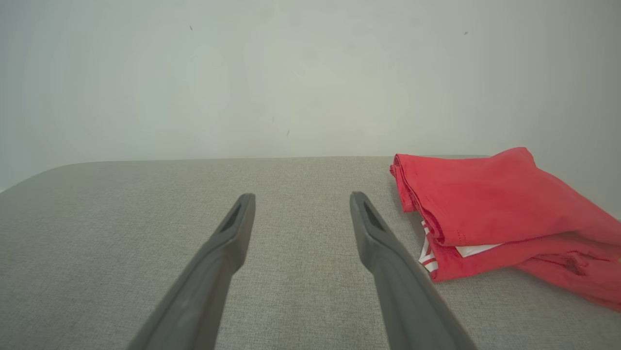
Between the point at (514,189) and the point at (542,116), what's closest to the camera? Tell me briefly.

I'd say the point at (514,189).

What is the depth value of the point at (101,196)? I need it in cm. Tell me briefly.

That's 36.8 cm.

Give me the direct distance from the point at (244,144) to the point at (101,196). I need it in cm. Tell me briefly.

About 33.2 cm.

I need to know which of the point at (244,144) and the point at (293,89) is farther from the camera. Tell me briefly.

The point at (244,144) lies farther out.

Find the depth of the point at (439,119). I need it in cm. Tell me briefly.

I'd say 54.7 cm.

